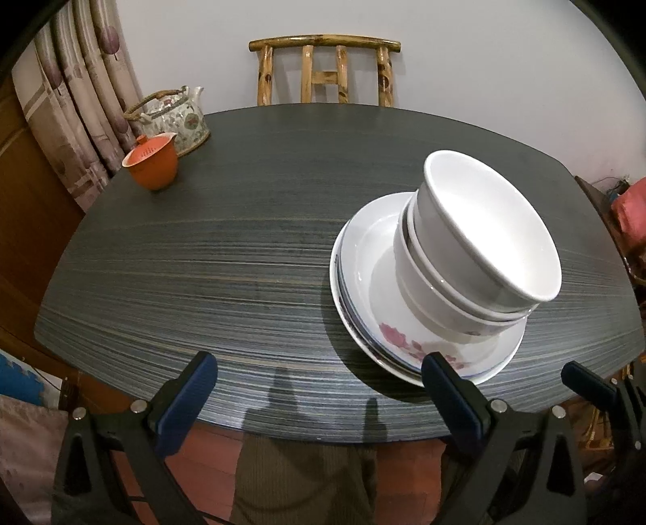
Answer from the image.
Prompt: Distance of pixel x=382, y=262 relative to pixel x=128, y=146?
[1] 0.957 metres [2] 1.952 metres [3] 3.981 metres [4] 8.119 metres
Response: 1

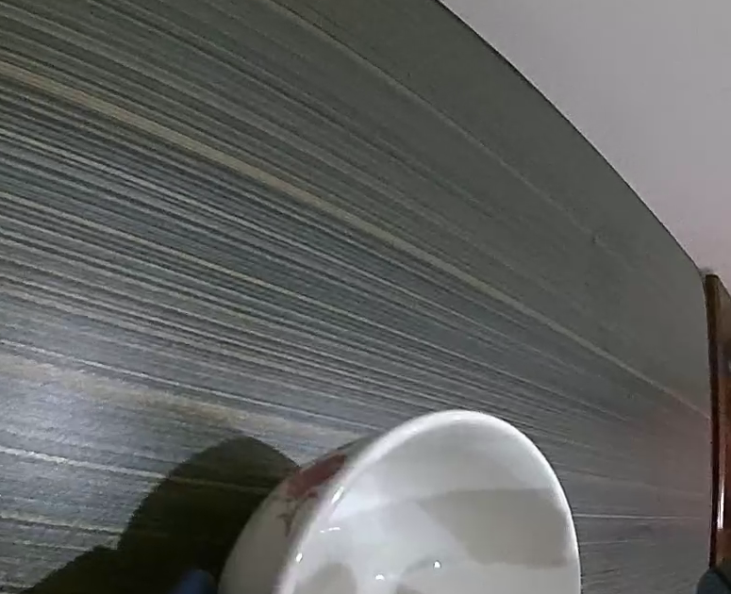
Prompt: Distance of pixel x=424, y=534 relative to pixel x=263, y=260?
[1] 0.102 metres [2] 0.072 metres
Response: 1

